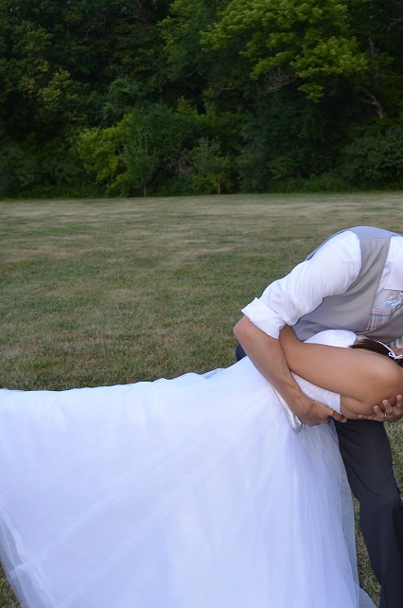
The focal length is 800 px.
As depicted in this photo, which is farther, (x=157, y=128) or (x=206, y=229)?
(x=157, y=128)

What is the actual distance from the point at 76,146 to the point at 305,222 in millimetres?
24882

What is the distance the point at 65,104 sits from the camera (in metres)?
42.8

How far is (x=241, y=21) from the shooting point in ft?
117

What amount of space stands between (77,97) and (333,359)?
42204 mm

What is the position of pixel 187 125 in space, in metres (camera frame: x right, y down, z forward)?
(-0.64, -8.56, 38.70)

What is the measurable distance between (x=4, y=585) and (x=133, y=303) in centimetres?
640

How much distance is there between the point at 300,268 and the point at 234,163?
35.0 m

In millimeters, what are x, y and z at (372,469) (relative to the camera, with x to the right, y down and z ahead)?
(624, 603, 2886)

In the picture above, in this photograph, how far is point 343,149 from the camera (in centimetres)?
3471

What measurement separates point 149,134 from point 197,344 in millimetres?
31141

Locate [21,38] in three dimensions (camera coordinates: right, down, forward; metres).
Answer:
(-9.49, -13.99, 43.02)

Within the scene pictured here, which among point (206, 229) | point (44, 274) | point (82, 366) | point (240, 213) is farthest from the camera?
point (240, 213)

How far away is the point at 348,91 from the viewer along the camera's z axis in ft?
118

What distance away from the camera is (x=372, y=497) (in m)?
2.83

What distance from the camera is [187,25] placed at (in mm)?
41014

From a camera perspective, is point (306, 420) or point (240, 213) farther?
point (240, 213)

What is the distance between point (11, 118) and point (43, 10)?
6.39 metres

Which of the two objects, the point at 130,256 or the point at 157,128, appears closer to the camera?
the point at 130,256

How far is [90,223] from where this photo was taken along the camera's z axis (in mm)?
21526

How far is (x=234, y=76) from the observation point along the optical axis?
39.5 m

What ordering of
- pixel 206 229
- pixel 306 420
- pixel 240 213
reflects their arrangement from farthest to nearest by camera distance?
1. pixel 240 213
2. pixel 206 229
3. pixel 306 420

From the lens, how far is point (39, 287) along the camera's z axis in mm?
11132
